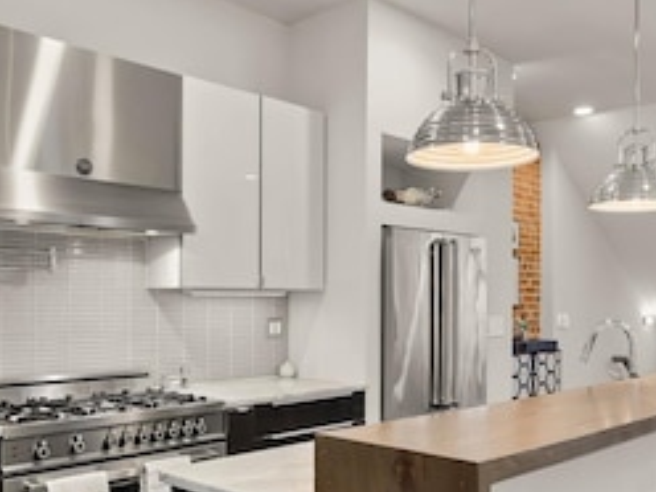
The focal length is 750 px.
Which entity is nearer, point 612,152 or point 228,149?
point 228,149

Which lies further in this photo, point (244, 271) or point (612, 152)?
point (612, 152)

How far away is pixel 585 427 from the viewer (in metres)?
1.48

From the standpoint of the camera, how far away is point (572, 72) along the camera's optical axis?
16.6ft

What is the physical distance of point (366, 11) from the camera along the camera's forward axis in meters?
3.91

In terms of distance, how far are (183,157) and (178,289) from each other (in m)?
0.62

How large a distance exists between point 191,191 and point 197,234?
19cm

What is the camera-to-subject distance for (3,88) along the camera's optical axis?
2.94 m

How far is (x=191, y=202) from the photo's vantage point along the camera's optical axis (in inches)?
137

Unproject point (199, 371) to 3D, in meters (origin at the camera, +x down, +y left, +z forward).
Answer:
(0.64, 0.64, 3.79)

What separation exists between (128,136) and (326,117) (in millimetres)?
1185

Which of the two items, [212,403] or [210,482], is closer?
[210,482]

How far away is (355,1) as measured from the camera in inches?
156

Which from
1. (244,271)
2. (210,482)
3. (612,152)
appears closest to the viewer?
(210,482)

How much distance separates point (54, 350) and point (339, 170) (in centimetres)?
165

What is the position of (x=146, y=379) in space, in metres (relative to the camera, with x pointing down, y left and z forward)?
(0.64, 0.85, 3.56)

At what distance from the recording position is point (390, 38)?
400 centimetres

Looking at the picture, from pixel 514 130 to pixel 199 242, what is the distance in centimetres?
194

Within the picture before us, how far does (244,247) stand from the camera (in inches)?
144

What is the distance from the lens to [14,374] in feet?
10.4

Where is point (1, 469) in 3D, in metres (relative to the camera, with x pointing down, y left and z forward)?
(0.76, 1.10, 2.55)

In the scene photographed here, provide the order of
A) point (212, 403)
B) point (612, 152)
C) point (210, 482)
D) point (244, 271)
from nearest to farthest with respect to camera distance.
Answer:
point (210, 482), point (212, 403), point (244, 271), point (612, 152)

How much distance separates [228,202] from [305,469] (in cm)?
194
